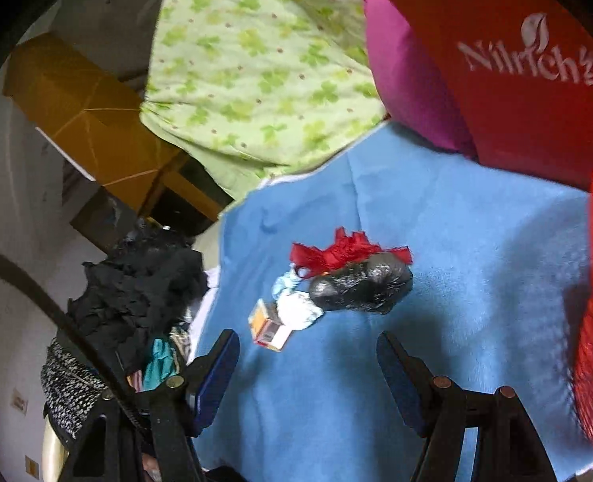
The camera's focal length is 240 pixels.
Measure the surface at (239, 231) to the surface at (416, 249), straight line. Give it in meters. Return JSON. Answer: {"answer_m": 0.583}
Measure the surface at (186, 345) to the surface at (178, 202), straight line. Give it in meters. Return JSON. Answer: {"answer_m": 0.700}
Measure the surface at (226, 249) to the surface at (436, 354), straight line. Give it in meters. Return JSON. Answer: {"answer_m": 0.708}
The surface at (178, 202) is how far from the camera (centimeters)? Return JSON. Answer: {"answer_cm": 108.0}
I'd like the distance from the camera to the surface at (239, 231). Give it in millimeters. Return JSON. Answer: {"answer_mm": 759}
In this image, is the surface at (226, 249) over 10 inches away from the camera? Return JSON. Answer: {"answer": true}
